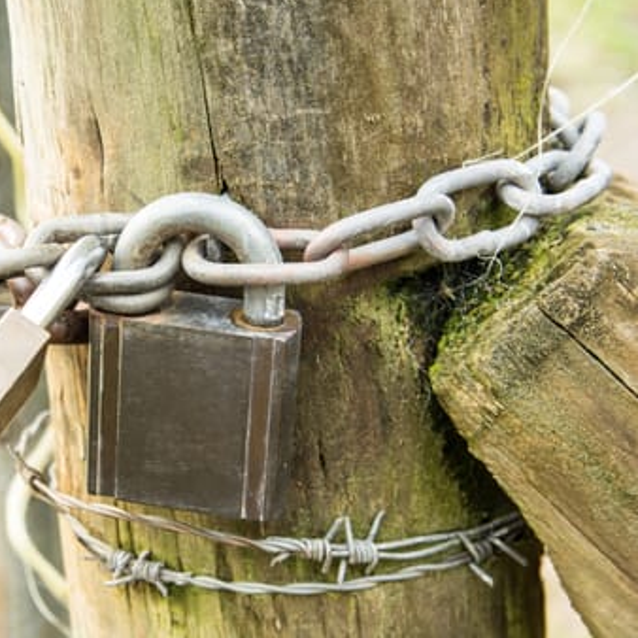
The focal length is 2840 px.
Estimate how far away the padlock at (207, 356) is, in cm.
81.6
